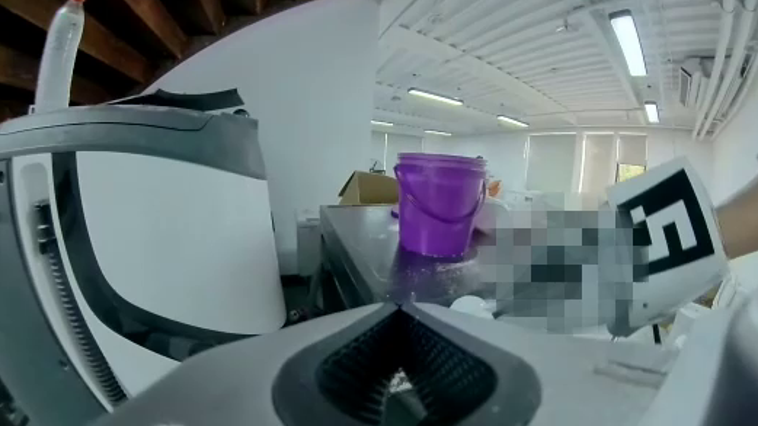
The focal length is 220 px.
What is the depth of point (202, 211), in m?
0.23
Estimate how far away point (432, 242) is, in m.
0.35
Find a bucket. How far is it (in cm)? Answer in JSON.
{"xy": [437, 204], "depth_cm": 33.4}
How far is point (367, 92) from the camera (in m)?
1.58
